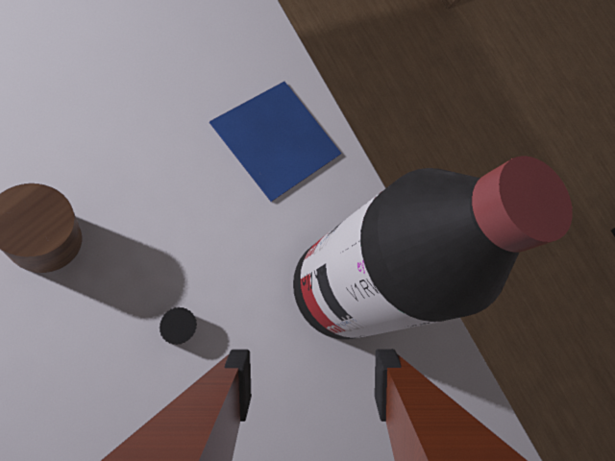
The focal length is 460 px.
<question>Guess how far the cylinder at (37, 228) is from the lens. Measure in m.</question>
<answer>Approximately 0.212 m.</answer>
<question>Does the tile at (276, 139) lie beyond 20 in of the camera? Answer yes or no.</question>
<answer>no</answer>
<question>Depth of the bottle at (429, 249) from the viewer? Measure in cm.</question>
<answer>Approximately 16.9 cm.</answer>
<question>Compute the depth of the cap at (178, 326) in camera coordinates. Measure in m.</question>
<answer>That's 0.242 m.</answer>
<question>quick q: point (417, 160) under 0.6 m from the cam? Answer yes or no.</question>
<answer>no</answer>
